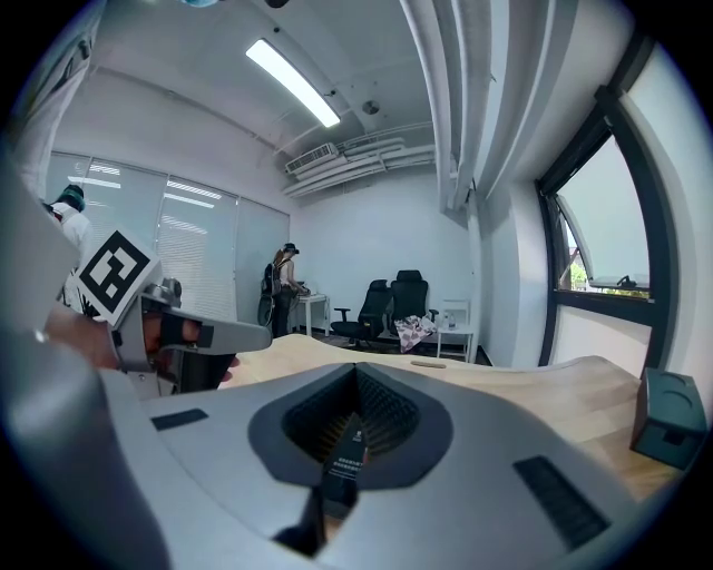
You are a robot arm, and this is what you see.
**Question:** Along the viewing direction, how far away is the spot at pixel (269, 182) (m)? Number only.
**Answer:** 2.702

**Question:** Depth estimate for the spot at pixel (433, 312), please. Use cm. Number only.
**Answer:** 193.3

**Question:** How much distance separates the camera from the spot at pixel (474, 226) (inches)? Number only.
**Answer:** 64.1

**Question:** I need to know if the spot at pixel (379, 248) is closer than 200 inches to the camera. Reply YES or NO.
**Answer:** YES

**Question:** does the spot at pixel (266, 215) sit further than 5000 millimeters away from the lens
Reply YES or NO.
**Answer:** NO

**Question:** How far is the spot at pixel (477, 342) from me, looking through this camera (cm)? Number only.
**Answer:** 165.6

